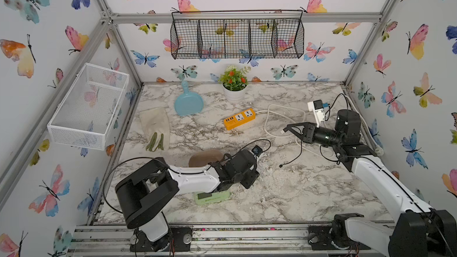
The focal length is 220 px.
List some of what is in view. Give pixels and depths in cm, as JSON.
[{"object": "blue plastic dustpan", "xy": [187, 103], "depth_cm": 113.1}, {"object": "beige cloth glove", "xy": [153, 120], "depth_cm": 106.4}, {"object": "potted plant white pot", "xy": [233, 97], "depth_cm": 110.3}]
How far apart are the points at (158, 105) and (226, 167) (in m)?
0.604
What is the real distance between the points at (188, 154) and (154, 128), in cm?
21.0
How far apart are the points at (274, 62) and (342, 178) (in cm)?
63.7
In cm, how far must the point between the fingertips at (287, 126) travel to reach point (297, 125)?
4.0
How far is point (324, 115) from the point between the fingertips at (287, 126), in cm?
13.1
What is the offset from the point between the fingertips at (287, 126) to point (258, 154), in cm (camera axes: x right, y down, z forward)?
-10.2, 10.0, 0.3
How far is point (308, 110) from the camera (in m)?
0.742
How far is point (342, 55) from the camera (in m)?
1.137
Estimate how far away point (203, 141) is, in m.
1.003
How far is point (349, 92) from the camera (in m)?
1.261
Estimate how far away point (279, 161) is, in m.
0.941
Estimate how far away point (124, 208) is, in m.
0.457
